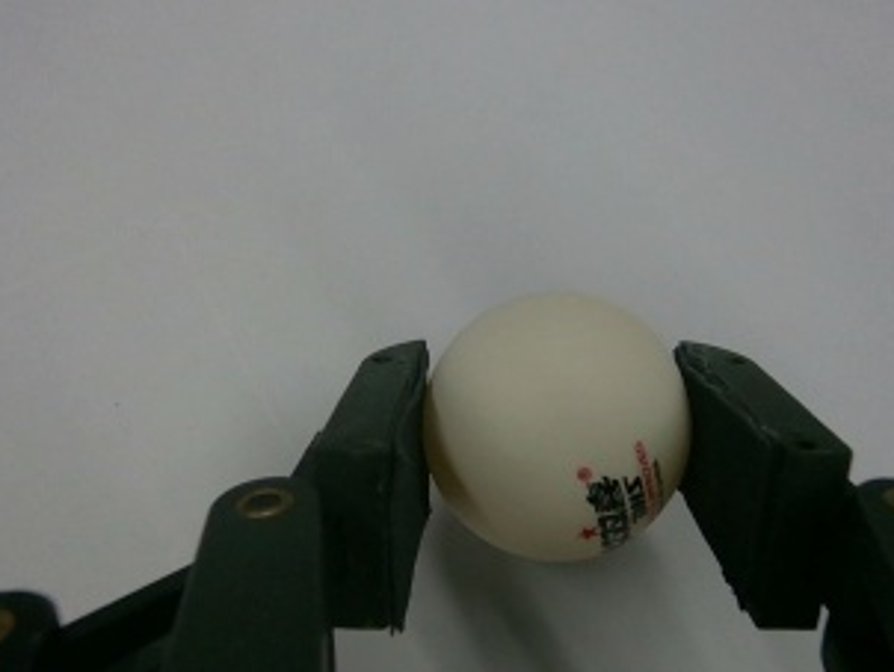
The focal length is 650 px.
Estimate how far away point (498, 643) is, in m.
0.11
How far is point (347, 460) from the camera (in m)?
0.07
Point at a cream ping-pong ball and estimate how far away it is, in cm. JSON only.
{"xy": [558, 421], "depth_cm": 6.8}
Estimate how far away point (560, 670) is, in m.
0.11
